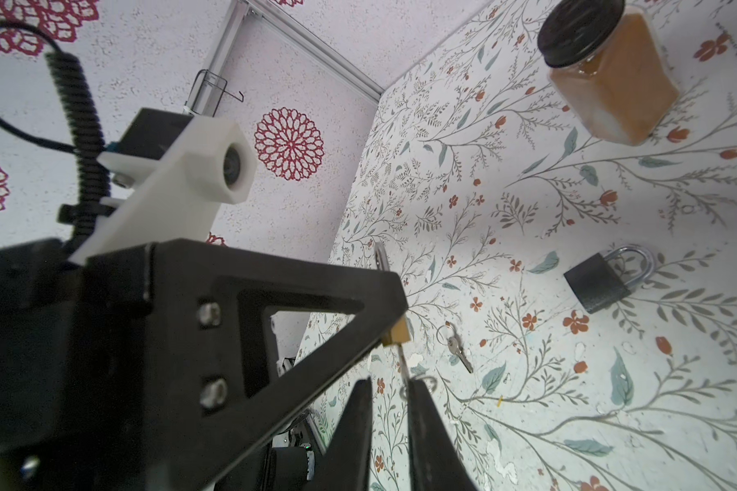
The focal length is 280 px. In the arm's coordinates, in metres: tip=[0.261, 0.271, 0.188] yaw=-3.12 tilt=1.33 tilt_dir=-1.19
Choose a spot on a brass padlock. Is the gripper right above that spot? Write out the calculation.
Brass padlock: at (398, 334)
Going straight down, the gripper lands at: (387, 395)
Gap right in the picture ≈ 0.005 m
Gap up in the picture ≈ 0.019 m
Picture right, in the arm's axes = (cos(yaw), sin(yaw)) = (cos(-3.12), sin(-3.12)) = (-1.000, -0.022)
Picture up, in the arm's axes = (-sin(yaw), cos(yaw)) = (0.022, -1.000)
Move = gap right × picture right + gap up × picture up = 0.005 × (-1.000, -0.022) + 0.019 × (0.022, -1.000) = (-0.005, -0.019) m
Target = tip + move = (0.261, 0.271) + (-0.005, -0.019) = (0.256, 0.252) m
Distance to move = √((-0.005)² + (-0.019)²) = 0.01965 m
Lined up (within 0.02 m)? 0.01965 < 0.02, so yes
